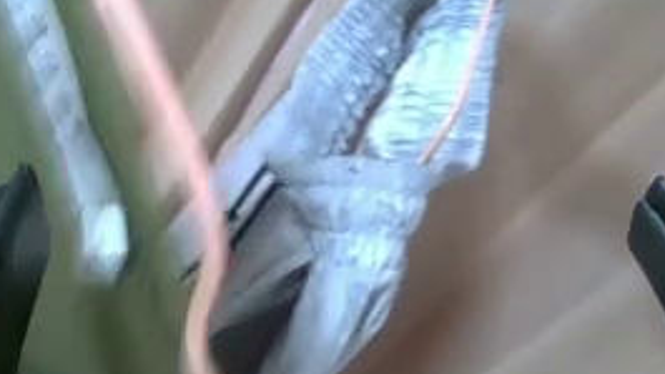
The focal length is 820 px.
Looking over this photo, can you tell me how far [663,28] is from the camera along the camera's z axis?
60.2cm

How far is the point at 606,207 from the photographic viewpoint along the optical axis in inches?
26.91

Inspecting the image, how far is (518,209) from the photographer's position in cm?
72.8

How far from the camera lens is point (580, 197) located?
0.692 m

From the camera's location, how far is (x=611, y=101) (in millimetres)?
644

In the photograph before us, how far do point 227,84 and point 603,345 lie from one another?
1.436 ft

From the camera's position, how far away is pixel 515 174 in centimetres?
71.5

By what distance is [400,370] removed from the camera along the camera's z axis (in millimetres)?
890

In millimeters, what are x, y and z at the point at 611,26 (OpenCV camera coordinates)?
(202, -116, 621)

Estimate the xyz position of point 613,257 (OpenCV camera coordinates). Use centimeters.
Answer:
(23.2, 5.9, 69.6)

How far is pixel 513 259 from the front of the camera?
754mm

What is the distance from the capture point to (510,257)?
754 millimetres

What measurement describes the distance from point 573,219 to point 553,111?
9.6cm

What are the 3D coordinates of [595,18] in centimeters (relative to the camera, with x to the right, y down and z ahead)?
(19.2, -12.2, 62.5)
